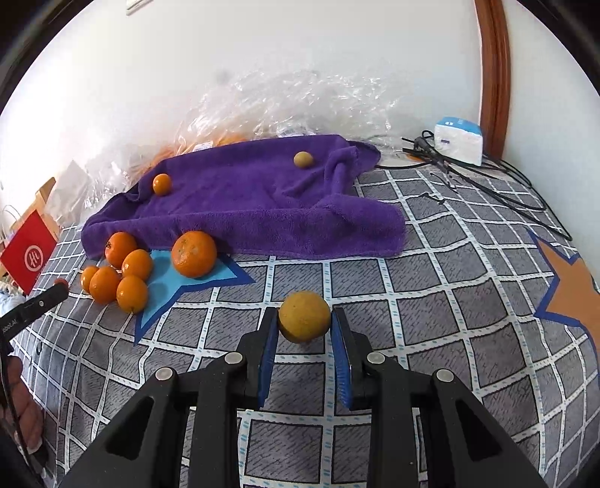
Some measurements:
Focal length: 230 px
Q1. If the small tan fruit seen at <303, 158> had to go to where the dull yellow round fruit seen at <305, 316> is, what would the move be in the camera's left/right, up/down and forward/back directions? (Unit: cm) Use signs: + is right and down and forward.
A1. (0, 15, -18)

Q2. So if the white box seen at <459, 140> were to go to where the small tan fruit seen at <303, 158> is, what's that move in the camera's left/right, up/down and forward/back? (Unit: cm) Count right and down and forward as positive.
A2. (-26, 6, 0)

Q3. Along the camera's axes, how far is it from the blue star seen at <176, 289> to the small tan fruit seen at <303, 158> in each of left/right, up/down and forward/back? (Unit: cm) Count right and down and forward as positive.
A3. (11, -15, 11)

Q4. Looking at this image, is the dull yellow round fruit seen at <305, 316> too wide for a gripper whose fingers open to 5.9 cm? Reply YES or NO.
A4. NO

